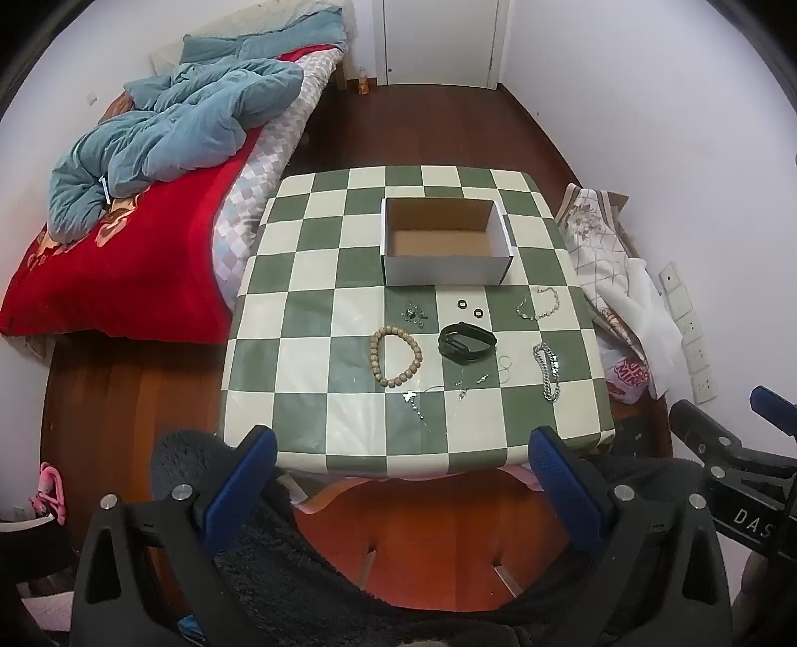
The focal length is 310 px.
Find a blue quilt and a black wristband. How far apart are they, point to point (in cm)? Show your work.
Blue quilt: at (189, 119), depth ≈ 44.7 cm
Black wristband: at (467, 340), depth ≈ 42.5 cm
Offset in the image plane ≈ 78.9 cm
Depth offset = 44.7 - 42.5 = 2.2 cm
Distance = √(offset in the image plane² + depth offset²) = √(78.9² + 2.2²) = 78.9 cm
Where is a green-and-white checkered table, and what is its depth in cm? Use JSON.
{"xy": [319, 398], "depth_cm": 39.3}
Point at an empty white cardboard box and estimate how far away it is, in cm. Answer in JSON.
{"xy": [445, 269], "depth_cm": 42.3}
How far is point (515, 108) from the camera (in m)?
1.61
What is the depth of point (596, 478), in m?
0.07
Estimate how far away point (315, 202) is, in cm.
54.7
